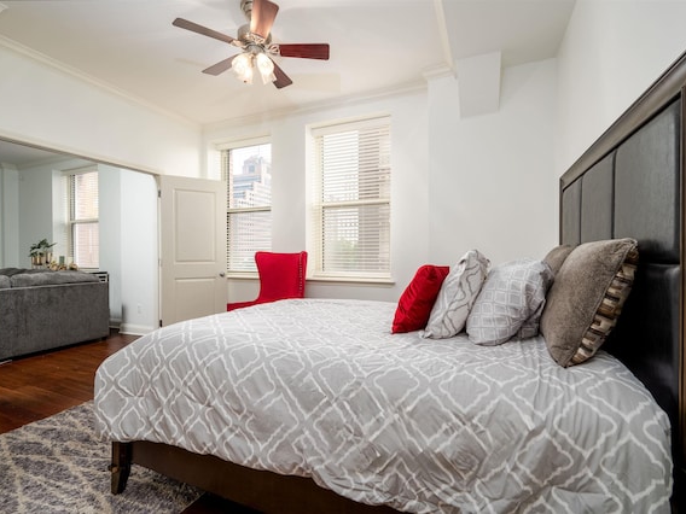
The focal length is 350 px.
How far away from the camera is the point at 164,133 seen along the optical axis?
13.7 feet

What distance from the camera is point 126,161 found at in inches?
146

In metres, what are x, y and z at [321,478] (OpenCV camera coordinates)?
(-0.07, 0.70, 1.11)

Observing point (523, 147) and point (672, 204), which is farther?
point (523, 147)

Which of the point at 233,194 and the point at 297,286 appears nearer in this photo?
the point at 297,286

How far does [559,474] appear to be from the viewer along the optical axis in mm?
875

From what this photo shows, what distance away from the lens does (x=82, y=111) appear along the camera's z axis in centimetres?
333

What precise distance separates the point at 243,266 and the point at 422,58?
10.4ft

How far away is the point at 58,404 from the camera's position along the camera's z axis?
100 inches

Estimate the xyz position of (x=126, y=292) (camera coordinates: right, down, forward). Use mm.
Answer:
(-3079, 505, 4966)

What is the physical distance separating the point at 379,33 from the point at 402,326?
2.35 metres

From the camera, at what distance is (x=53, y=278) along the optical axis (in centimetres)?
406

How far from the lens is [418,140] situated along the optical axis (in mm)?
3506

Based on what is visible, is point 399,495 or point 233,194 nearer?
point 399,495

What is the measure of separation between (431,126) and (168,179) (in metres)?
2.98

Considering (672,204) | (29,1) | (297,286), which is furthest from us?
(297,286)

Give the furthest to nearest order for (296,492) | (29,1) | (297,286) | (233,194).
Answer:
(233,194)
(297,286)
(29,1)
(296,492)

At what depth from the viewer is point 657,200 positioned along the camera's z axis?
964mm

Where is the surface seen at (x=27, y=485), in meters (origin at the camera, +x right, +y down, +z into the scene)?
(-1.48, 1.07, 1.64)

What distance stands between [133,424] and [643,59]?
2441 mm

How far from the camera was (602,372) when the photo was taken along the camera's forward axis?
989 millimetres

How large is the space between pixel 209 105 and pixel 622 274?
13.9 feet

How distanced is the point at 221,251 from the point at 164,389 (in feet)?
10.6
